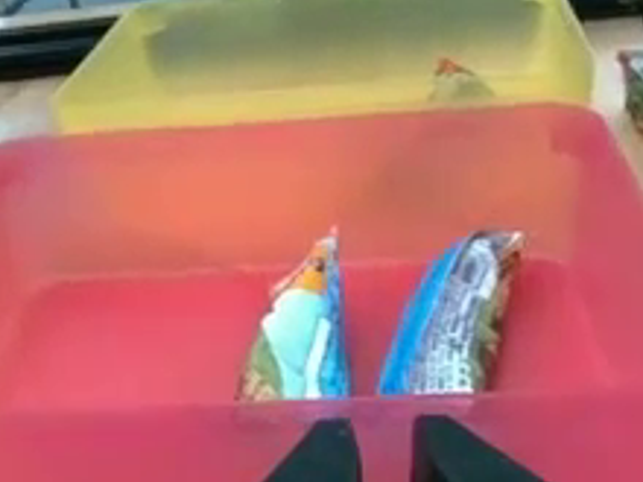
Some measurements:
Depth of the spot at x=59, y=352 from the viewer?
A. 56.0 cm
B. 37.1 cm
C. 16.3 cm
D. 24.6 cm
B.

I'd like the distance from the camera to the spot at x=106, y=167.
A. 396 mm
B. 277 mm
A.

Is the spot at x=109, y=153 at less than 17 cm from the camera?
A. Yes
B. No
B.

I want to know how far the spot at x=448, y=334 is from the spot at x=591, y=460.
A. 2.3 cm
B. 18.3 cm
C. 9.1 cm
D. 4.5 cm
C.

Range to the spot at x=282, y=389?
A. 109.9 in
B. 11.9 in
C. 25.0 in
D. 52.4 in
B.

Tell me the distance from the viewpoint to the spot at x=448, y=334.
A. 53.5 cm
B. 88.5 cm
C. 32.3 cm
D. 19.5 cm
C.

